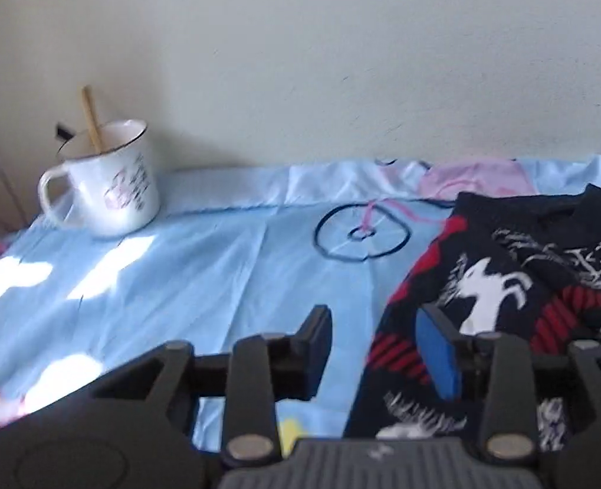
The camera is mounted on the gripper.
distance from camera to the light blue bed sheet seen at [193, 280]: 352 millimetres
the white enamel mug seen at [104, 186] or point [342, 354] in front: point [342, 354]
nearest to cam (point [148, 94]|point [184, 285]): point [184, 285]
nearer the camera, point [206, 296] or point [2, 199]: point [206, 296]
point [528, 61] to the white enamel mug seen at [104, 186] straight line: 423 millimetres
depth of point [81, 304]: 338 millimetres
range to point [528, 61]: 348 millimetres
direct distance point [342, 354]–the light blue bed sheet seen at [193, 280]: 143 millimetres
